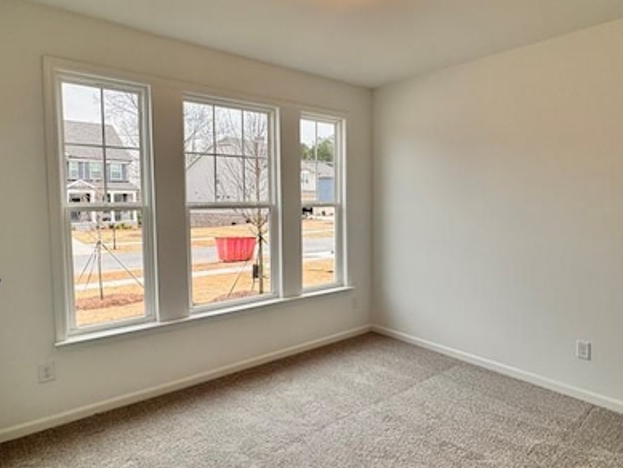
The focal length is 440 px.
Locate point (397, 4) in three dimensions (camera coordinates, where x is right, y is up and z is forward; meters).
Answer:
(0.52, 1.36, 2.52)

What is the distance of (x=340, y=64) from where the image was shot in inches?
146

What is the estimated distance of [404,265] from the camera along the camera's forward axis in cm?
425

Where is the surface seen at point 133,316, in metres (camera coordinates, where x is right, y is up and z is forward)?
(-1.24, -0.58, 3.27)

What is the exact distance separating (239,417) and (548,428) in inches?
76.5

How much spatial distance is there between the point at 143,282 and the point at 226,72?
67.7 inches

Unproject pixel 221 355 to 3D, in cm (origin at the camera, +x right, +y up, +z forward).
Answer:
(-69, -96, 360)

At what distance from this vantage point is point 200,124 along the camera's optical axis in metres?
3.47

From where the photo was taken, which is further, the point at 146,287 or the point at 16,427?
the point at 146,287

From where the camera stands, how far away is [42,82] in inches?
109

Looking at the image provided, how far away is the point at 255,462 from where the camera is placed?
7.98ft

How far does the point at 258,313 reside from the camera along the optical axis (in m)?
3.77

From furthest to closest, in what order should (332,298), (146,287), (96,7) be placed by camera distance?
(332,298)
(146,287)
(96,7)

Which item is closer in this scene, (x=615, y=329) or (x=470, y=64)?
(x=615, y=329)

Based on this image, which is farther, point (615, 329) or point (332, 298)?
point (332, 298)

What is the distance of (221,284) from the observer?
12.1 ft

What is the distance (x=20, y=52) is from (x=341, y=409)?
294cm

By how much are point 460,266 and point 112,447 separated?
281cm

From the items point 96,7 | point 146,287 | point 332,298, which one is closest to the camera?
point 96,7

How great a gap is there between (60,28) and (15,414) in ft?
7.62

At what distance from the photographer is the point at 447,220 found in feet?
12.4

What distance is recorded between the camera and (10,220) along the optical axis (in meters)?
2.72

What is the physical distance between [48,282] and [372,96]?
3225 mm
